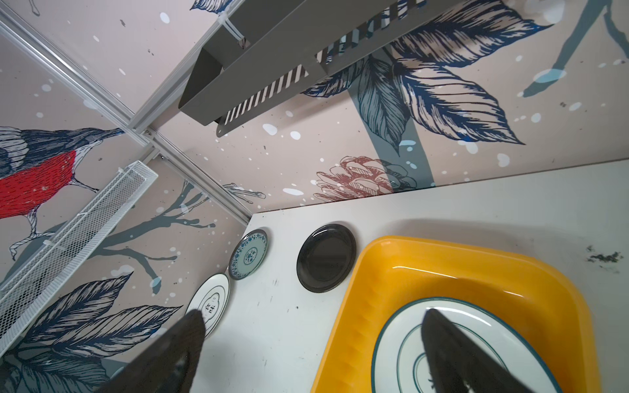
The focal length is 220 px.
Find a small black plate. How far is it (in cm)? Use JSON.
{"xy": [326, 258], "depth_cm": 49.4}
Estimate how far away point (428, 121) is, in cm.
38.2
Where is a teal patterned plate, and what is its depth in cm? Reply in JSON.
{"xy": [247, 255], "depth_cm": 66.8}
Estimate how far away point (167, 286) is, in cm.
62.5
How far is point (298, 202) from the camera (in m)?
0.684
